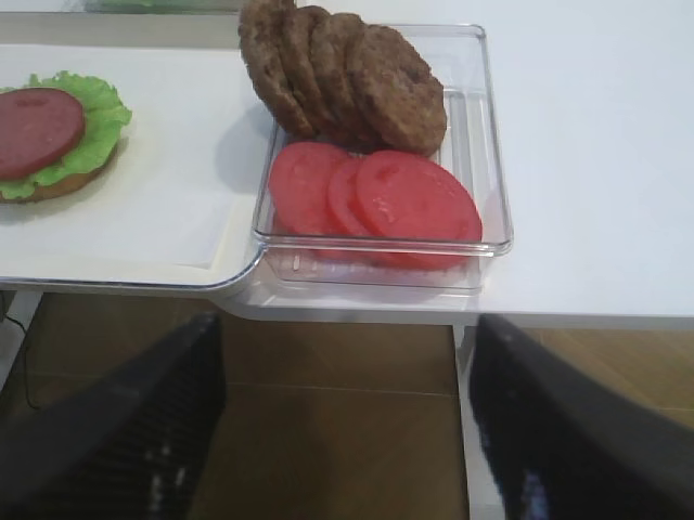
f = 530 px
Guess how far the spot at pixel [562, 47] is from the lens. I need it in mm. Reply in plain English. Looking through the camera, the spot at pixel [562, 47] is about 437 mm away.
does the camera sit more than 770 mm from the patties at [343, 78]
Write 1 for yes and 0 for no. 0
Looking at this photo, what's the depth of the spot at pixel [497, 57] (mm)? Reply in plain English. In camera coordinates, the spot at pixel [497, 57] has a depth of 430 mm.
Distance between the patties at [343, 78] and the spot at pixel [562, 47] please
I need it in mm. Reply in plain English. The 3D distance between the patties at [343, 78] and the spot at pixel [562, 47] comes to 223 mm.
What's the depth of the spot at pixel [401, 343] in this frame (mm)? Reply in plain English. The camera sees the spot at pixel [401, 343] at a depth of 1187 mm.
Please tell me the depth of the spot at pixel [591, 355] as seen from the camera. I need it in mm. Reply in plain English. The z-distance from the camera to the spot at pixel [591, 355] is 1155 mm.
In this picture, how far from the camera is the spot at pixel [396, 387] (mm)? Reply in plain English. Relative to the camera, the spot at pixel [396, 387] sits at a depth of 1133 mm.
